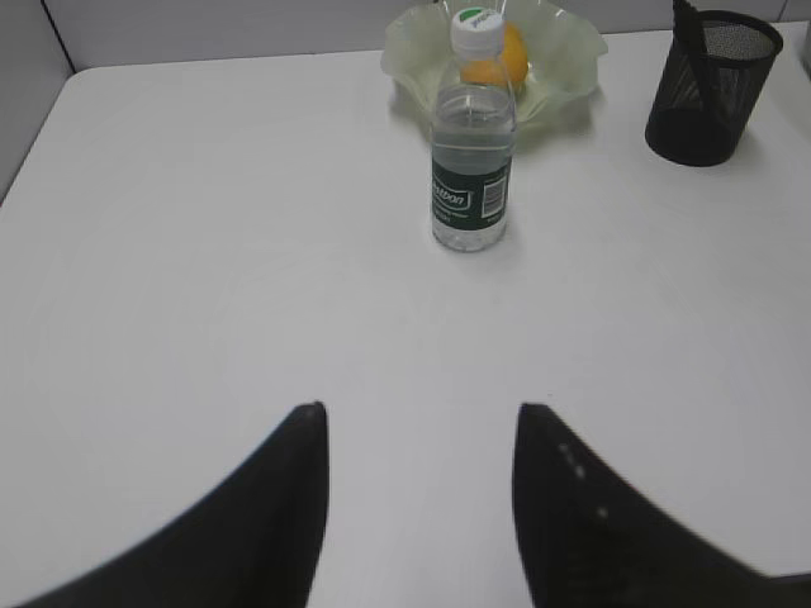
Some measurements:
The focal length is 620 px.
<question>To have my jaws aim straight at the bottle located at 474,108, which way in my camera view: up or down? Reply in plain English.</question>
<answer>It has to go up to point at the bottle located at 474,108.</answer>
<question>Please say if the bottle located at 474,108 is on the left or right of the tool. Reply in plain English.</question>
<answer>Right, as far as I can tell.</answer>
<question>Robot, how far forward along the approach axis is the bottle located at 474,108 from your fingertips? Reply in plain English.</question>
<answer>31.6 cm from the fingertips.</answer>
